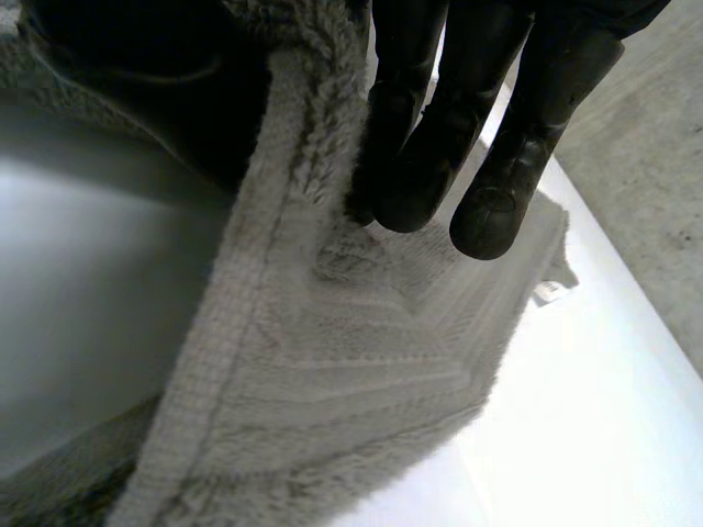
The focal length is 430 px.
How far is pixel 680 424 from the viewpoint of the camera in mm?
439

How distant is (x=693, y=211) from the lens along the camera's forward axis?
54.1 cm

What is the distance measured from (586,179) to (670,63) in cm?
16.8

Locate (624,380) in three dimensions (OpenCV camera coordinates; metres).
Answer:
(0.266, 0.116, 0.412)

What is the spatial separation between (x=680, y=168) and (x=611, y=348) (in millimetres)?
287

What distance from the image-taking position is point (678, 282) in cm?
55.7

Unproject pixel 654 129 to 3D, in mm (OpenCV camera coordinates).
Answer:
(403, -172, 563)

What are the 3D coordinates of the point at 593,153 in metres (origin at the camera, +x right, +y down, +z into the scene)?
(0.351, -0.152, 0.612)

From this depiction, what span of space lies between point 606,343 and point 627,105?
35.1cm

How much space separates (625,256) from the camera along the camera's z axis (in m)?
0.591

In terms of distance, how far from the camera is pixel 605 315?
46.1cm

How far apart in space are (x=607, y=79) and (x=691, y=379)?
40.6 cm

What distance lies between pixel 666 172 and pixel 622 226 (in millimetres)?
84

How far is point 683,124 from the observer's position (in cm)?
54.2

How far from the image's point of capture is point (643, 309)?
1.776ft

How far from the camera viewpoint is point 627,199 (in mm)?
588

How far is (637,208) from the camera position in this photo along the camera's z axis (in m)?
0.581
